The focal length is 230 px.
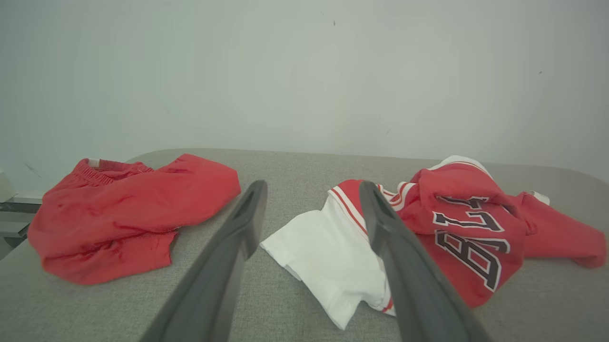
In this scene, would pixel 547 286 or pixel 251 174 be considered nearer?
pixel 547 286

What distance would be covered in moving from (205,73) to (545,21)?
842 millimetres

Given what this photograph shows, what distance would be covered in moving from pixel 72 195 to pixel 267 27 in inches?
18.35

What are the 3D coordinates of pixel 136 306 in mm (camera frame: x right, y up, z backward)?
(-141, -120, -188)

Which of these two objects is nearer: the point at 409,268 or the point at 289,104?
the point at 409,268

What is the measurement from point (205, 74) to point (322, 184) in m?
0.413

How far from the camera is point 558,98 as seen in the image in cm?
62.0

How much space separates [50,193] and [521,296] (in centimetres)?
53.6

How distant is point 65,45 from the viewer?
507 millimetres

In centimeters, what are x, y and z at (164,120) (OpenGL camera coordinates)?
(-36.2, 11.4, -59.9)

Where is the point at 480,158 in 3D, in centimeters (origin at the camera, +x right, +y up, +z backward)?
(53.5, 1.6, -69.2)

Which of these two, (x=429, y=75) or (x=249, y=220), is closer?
(x=249, y=220)

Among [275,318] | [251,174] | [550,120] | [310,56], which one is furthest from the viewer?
[550,120]

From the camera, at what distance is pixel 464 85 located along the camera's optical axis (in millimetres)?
594

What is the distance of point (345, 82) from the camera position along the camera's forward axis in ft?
1.889

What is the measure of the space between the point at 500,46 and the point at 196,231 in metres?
0.770

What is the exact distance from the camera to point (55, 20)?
48.2 centimetres

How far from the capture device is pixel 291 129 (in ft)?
2.050

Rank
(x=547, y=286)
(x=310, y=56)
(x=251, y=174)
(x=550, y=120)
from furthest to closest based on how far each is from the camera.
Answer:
(x=550, y=120)
(x=310, y=56)
(x=251, y=174)
(x=547, y=286)

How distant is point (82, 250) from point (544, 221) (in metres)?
0.508

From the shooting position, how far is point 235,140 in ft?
2.073

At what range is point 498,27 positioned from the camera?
535 mm

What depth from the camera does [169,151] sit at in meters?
0.478
